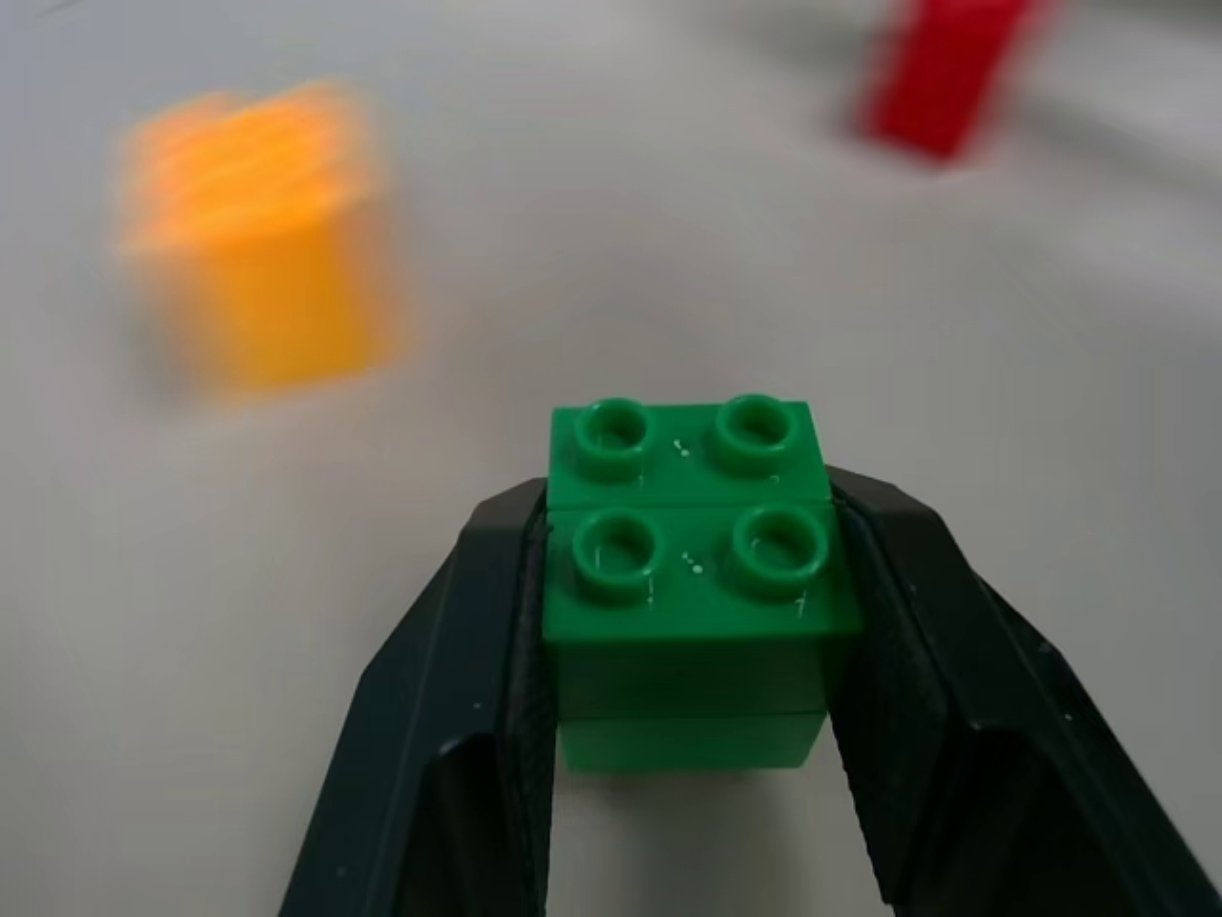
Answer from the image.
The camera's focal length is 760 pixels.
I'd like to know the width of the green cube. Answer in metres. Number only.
0.03

